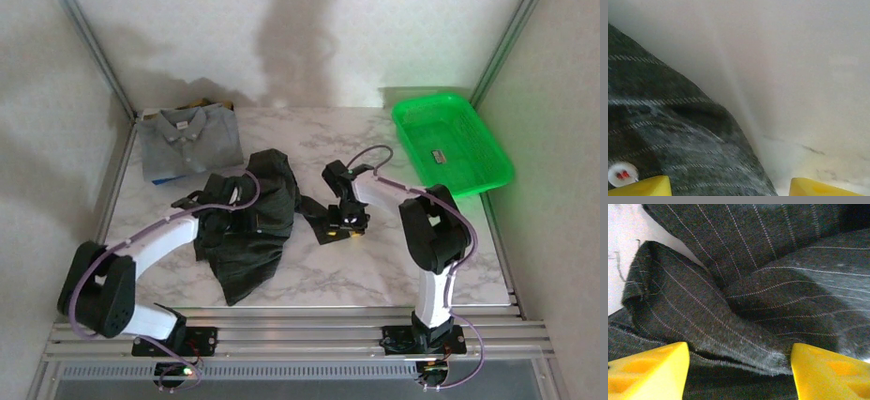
sideways and up-down gripper shift to the white button at (x=621, y=174) (cm; positive means right and down): [-3.9, -1.2]
TCP centering move for the cuff at (x=669, y=132) (cm; use signs: + is right and down): [-2.0, -2.9]
